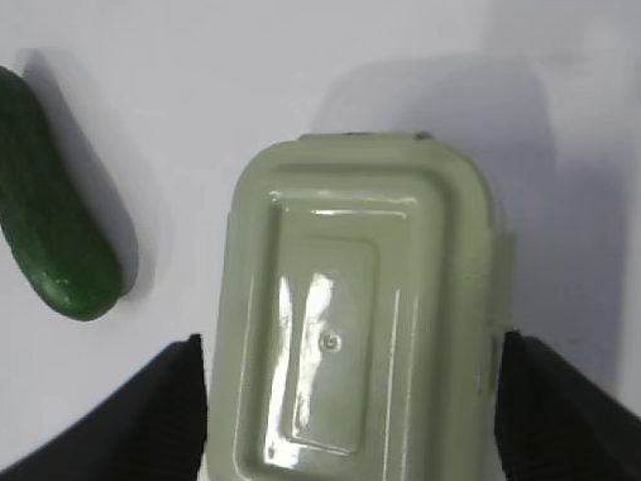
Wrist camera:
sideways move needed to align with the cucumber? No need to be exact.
Left 148 mm.

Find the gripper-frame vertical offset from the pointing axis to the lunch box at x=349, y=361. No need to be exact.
Down 42 mm.

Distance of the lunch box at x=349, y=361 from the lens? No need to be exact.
198 mm.

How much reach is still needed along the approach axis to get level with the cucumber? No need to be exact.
193 mm.

